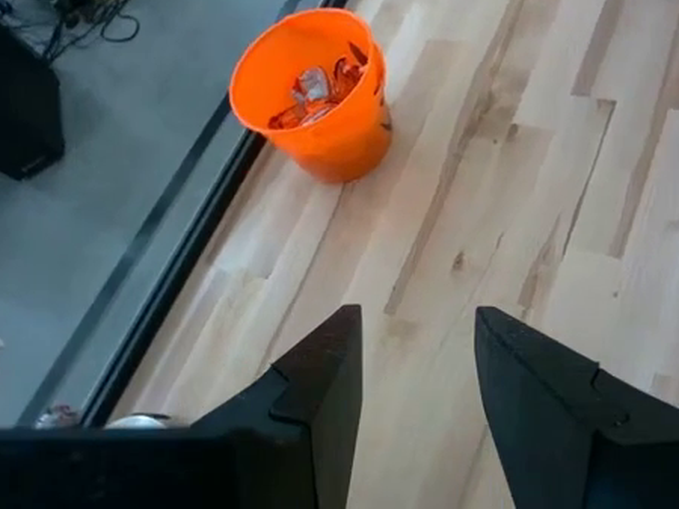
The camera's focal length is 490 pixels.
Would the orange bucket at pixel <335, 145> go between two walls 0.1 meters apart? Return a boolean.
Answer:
False
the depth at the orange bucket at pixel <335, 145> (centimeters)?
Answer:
~45.5 centimeters.
